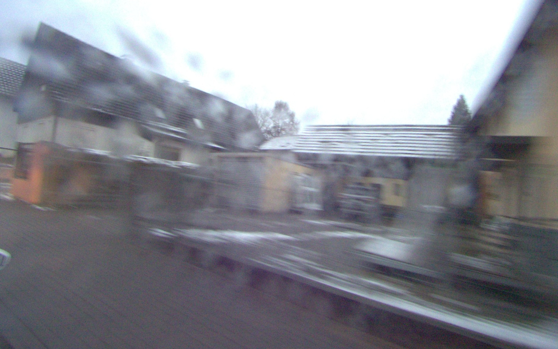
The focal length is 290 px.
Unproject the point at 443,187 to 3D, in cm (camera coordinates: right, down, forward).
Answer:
(230, 7, 406)

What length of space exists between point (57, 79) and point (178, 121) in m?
7.77

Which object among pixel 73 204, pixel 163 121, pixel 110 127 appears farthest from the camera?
pixel 163 121

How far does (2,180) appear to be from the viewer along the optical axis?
11.5 meters

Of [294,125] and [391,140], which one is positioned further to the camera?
[294,125]

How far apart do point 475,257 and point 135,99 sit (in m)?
21.7

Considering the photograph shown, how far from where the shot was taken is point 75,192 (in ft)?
27.6

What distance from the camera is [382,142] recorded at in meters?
18.3

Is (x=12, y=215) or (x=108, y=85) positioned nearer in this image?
(x=12, y=215)

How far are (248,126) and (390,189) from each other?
17326mm

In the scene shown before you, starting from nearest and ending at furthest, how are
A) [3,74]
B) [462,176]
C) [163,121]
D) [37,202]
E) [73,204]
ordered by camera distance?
[37,202] < [73,204] < [462,176] < [163,121] < [3,74]

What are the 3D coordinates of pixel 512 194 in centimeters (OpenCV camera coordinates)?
(734, 37, 906)

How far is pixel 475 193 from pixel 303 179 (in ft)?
42.2

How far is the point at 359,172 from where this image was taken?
62.7 feet

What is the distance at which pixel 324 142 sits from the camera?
19917 mm

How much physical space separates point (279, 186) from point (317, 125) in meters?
10.1

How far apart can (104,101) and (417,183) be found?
2035 cm

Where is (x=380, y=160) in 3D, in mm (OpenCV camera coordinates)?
(6536, -1379, 18627)

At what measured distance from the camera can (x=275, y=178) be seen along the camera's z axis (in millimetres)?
12511

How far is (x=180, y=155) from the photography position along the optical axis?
66.1ft

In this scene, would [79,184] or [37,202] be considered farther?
[79,184]

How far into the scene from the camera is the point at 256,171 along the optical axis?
1230 cm

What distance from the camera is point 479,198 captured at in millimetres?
15980
